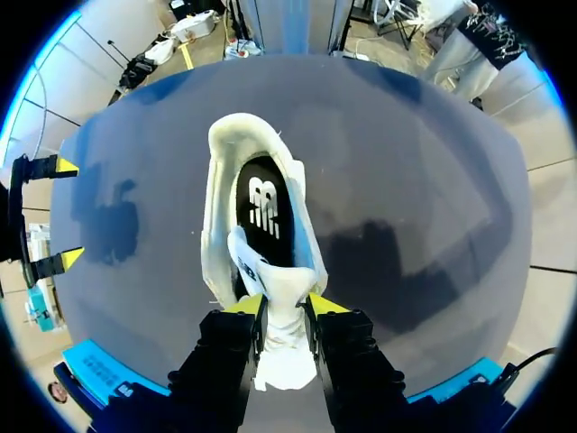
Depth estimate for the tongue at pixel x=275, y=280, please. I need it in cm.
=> 10.8 cm.
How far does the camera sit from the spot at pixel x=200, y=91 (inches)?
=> 9.3 in.
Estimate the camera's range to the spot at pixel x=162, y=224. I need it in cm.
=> 22.8 cm.
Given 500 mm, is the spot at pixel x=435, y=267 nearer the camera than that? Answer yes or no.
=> Yes.
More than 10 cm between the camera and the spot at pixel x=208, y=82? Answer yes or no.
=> Yes.
